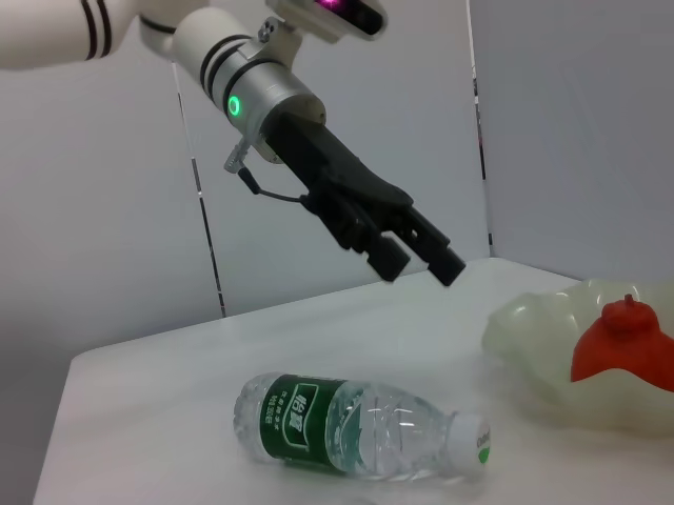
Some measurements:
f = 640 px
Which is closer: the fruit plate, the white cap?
the white cap
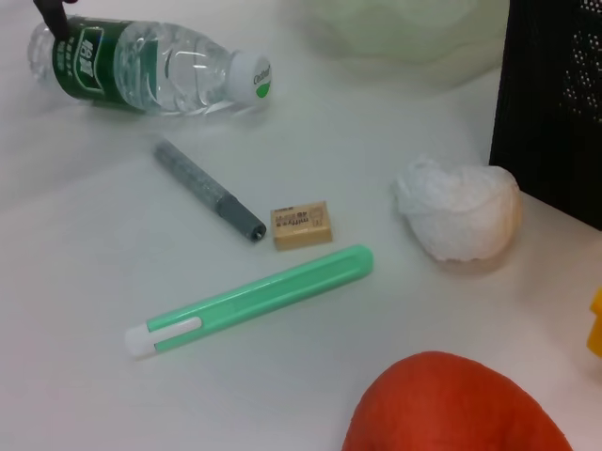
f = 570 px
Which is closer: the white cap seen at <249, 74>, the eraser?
the eraser
